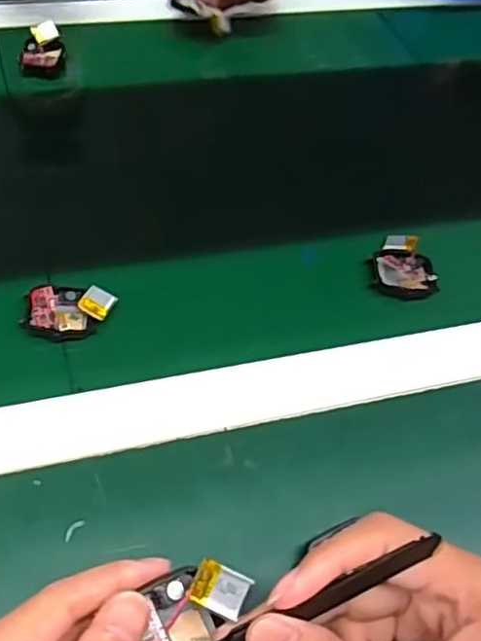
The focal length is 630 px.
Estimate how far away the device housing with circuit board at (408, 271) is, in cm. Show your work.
Endpoints: (372, 275), (437, 275)
Real size ≈ 4.9 cm
Size in the image = 437 - 372 = 65 px
Distance from the camera = focal length · real size / size in the image = 630 · 4.9 / 65 = 47.5 cm
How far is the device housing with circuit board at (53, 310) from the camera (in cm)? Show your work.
Endpoints: (20, 322), (95, 322)
Real size ≈ 4.9 cm
Size in the image = 95 - 20 = 75 px
Distance from the camera = focal length · real size / size in the image = 630 · 4.9 / 75 = 41.2 cm
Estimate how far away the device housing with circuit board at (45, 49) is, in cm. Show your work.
Endpoints: (46, 20), (46, 79)
Real size ≈ 5.4 cm
Size in the image = 79 - 20 = 59 px
Distance from the camera = focal length · real size / size in the image = 630 · 5.4 / 59 = 57.7 cm
